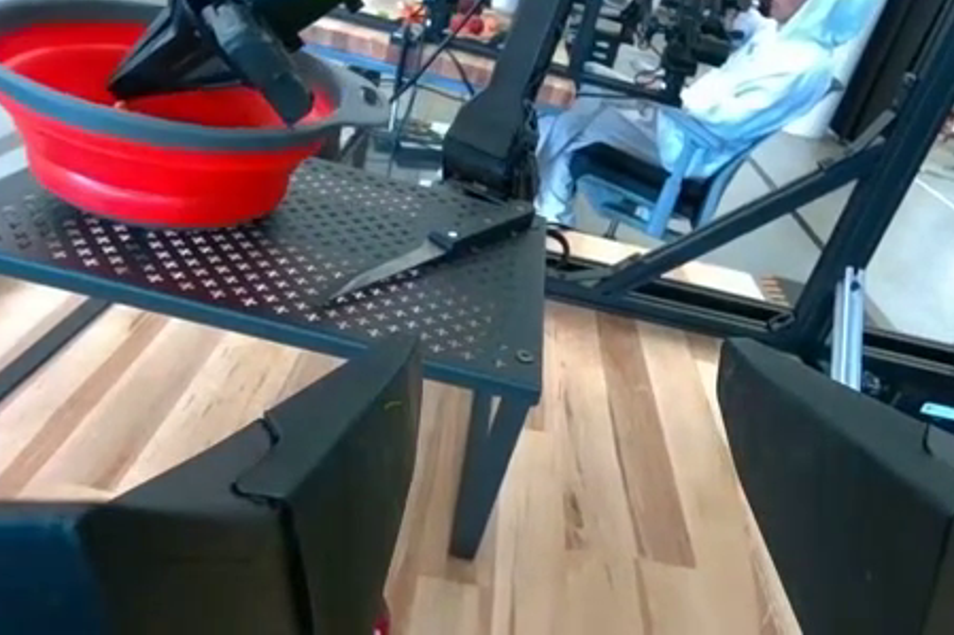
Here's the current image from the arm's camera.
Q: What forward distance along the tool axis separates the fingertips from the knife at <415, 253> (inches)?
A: 11.6
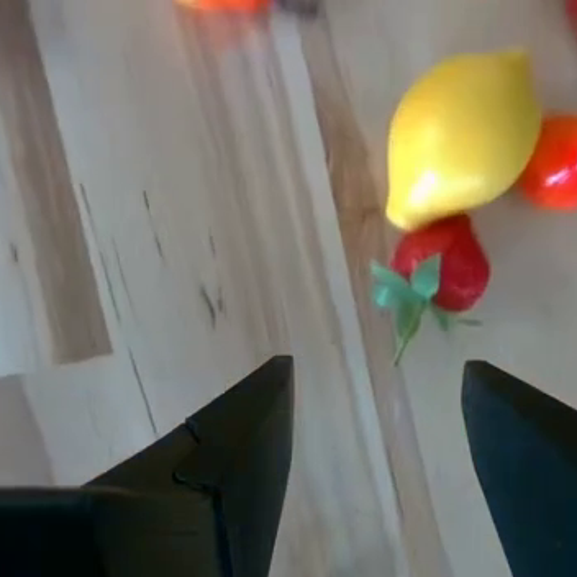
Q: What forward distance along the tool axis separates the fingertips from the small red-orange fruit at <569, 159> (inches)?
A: 2.9
